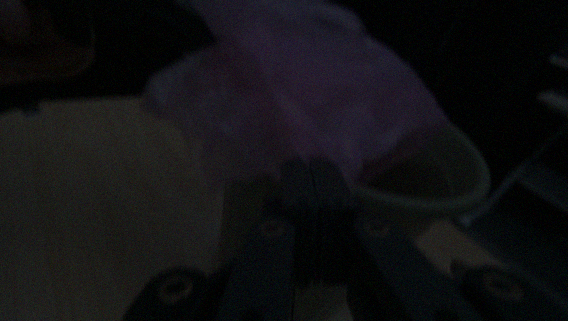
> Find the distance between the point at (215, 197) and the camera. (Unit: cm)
38.3 cm.
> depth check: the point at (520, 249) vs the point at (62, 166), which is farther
The point at (520, 249).
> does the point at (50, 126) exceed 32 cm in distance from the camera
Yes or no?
Yes.
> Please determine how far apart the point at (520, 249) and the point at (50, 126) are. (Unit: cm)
200.4 cm.
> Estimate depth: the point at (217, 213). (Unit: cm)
36.5 cm.
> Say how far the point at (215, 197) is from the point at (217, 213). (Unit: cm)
2.7 cm.
